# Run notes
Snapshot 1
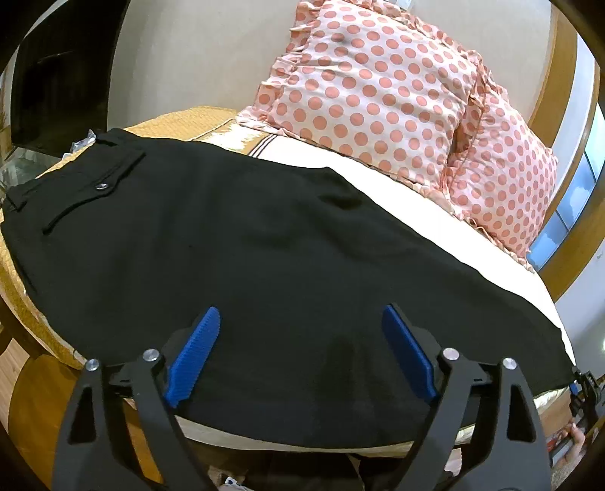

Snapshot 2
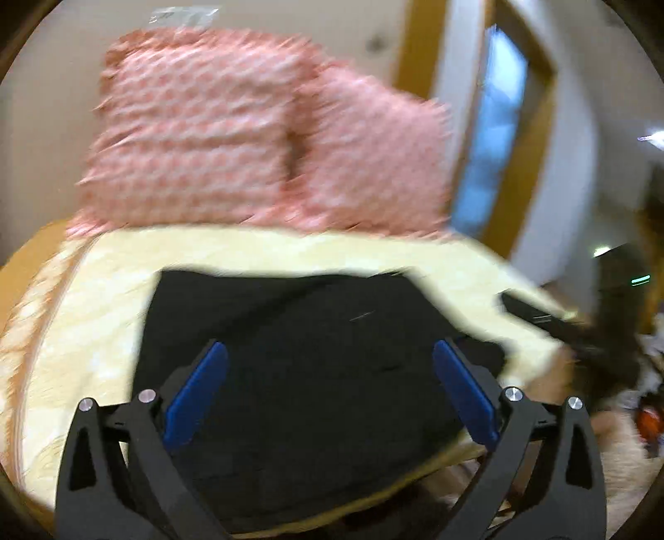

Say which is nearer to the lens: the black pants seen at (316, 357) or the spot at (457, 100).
black pants seen at (316, 357)

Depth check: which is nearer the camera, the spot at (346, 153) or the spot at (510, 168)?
spot at (346, 153)

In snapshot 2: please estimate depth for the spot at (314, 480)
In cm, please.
13.0

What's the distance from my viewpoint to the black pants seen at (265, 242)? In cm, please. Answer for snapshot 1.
16.9

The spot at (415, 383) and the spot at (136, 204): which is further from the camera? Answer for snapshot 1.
spot at (136, 204)

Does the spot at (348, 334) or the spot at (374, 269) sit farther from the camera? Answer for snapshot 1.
spot at (374, 269)

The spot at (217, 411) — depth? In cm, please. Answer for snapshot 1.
8.2

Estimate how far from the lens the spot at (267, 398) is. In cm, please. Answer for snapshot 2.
18.2

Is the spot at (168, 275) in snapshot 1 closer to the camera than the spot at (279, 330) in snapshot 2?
Yes

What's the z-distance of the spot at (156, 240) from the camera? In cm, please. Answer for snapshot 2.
35.6

